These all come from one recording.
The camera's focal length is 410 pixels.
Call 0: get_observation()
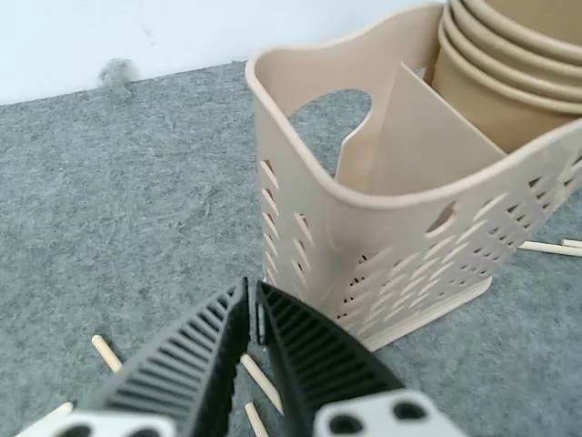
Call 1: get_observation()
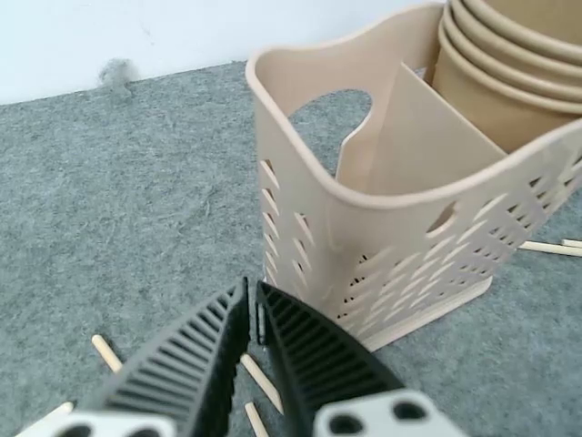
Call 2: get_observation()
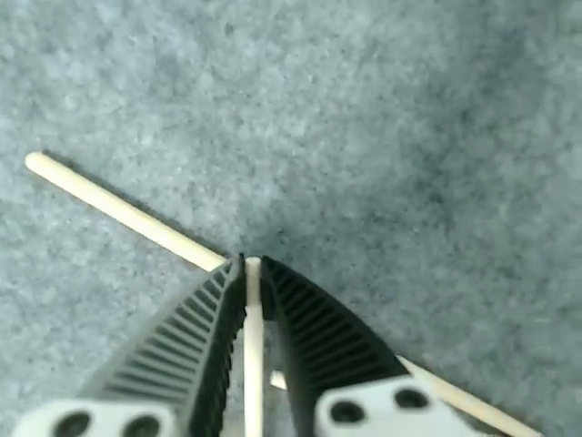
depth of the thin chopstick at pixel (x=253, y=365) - 13.0 cm
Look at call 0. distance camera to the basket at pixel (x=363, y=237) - 11.3 cm
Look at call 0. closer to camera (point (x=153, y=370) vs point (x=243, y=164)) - point (x=153, y=370)
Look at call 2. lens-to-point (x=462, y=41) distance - 11.8 cm
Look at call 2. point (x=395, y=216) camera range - 12.8 cm
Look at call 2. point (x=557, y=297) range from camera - 13.3 cm
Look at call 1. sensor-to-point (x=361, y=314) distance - 17.1 cm
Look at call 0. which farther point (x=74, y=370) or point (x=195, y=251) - point (x=195, y=251)
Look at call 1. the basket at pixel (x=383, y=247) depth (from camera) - 12.1 cm
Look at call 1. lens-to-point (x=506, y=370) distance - 22.4 cm
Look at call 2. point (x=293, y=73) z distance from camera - 11.8 cm
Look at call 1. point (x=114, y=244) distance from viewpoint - 27.0 cm
